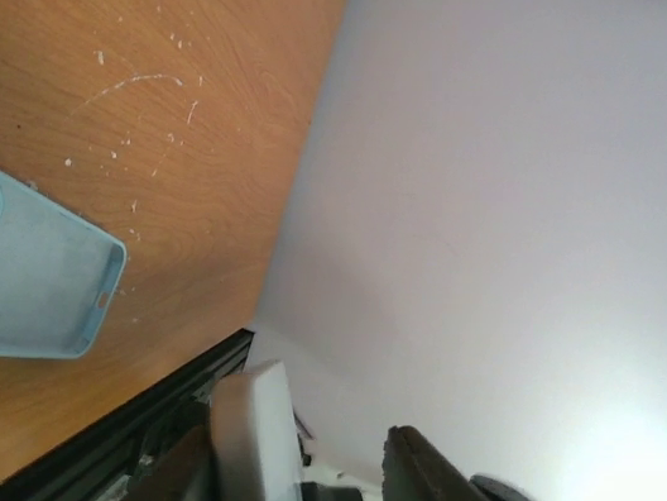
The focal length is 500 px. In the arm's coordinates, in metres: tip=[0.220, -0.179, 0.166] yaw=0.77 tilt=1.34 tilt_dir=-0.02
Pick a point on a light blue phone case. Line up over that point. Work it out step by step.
Light blue phone case: at (10, 280)
Spot straight below the gripper: (274, 445)
Gap right in the image ≈ 0.033 m, ignoring height (the point only appears left of the landing spot because of the viewpoint)
Gap up in the image ≈ -0.114 m, ignoring height (the point only appears above the landing spot because of the viewpoint)
Image right, in the arm's axes = (cos(yaw), sin(yaw)) = (cos(0.77), sin(0.77)) = (0.718, 0.696)
Image up, in the arm's axes = (-sin(yaw), cos(yaw)) = (-0.696, 0.718)
Move = gap right × image right + gap up × image up = 0.033 × (0.718, 0.696) + (-0.114) × (-0.696, 0.718) = (0.103, -0.059) m
Goal = tip + move = (0.220, -0.179) + (0.103, -0.059) = (0.323, -0.238) m
Length of the move = √(0.103² + (-0.059)²) = 0.119 m
Lined up already (within 0.02 m)? 0.119 ≥ 0.02, so no
